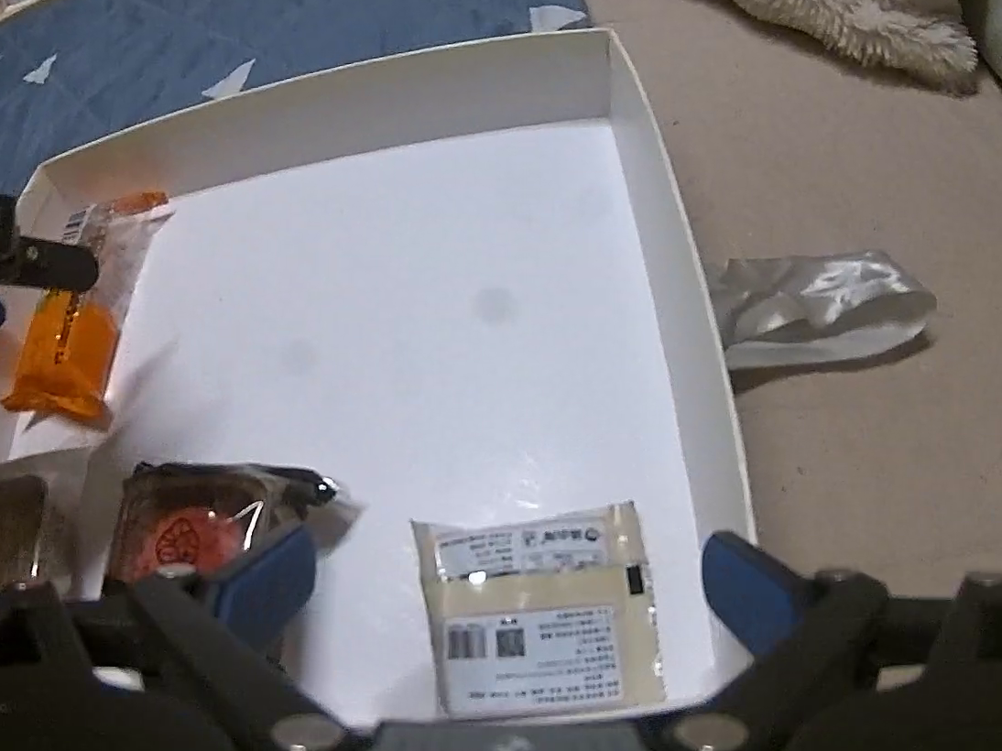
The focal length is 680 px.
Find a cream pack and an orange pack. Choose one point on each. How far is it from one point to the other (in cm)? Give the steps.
Cream pack: pixel (549, 612), depth ≈ 20.1 cm
Orange pack: pixel (68, 346), depth ≈ 26.3 cm
Offset in the image plane ≈ 23.1 cm
Depth offset = 26.3 - 20.1 = 6.2 cm
Total distance = √(offset in the image plane² + depth offset²) = √(23.1² + 6.2²) = 23.9 cm
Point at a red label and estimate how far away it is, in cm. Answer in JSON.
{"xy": [201, 520], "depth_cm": 20.4}
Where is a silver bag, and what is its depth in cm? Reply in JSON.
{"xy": [823, 310], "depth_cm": 26.6}
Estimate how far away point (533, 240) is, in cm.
28.8
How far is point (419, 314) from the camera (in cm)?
27.5
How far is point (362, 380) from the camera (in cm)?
26.2
